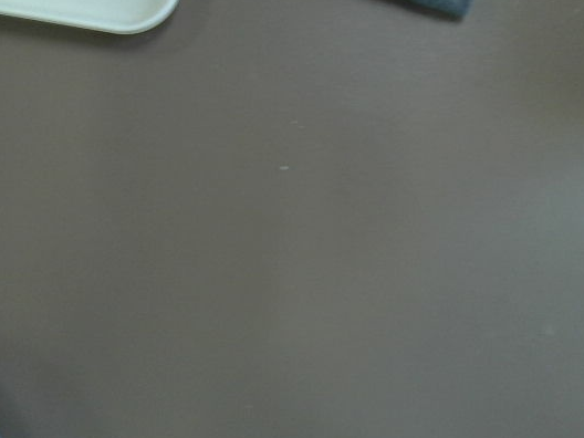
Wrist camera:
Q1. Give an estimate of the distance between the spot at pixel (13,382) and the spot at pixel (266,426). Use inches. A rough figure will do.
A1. 6

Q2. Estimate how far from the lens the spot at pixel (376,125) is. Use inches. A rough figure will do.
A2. 12

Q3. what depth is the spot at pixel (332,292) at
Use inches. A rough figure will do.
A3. 12

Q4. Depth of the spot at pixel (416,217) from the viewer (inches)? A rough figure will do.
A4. 12

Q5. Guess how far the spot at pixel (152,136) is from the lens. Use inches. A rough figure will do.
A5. 12

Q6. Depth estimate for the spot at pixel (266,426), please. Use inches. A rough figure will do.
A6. 12

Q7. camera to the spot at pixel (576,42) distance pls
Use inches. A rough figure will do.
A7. 12

